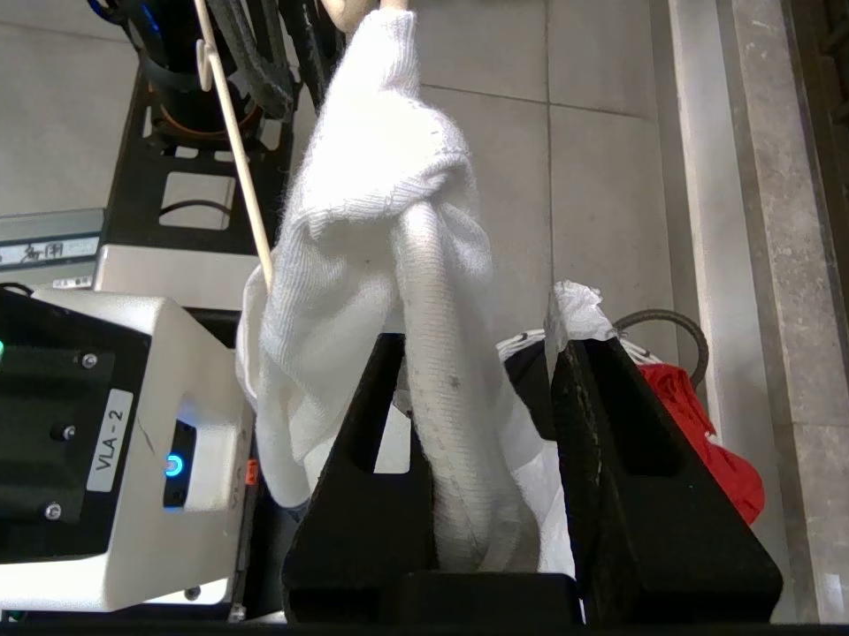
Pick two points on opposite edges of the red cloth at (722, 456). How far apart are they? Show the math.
Actual size ≈ 19.4 cm
Edge pixels: (656, 364), (761, 510)
Apparent size = √((761 - 656)² + (510 - 364)²) = 180 px
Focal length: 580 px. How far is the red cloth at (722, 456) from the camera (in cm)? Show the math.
Depth = focal length · actual size / apparent size = 580 · 19.4 / 180 = 62.5 cm
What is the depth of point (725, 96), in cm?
101.2
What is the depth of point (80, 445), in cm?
22.9
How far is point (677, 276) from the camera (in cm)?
110.9
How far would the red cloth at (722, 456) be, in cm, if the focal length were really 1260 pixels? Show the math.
Depth = focal length · actual size / apparent size = 1260 · 19.4 / 180 = 135.8 cm
